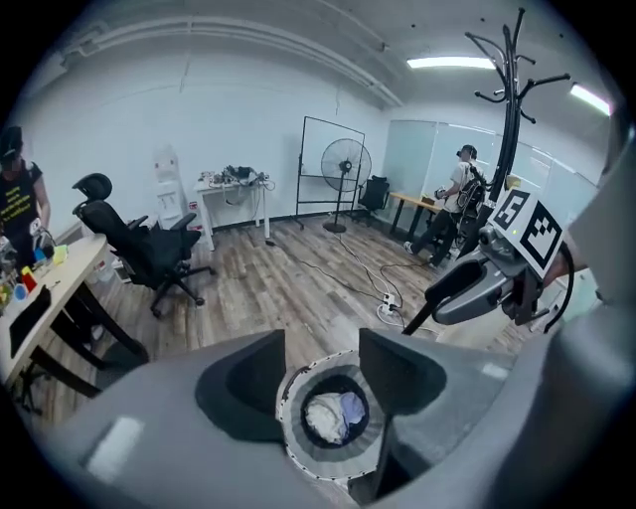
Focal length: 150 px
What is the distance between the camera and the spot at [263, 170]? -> roughly 1.98 m
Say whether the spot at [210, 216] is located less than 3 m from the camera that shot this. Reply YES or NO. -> YES
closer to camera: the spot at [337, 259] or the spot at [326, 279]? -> the spot at [326, 279]
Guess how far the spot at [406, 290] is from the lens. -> roughly 1.35 m
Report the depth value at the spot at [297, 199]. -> roughly 2.27 m
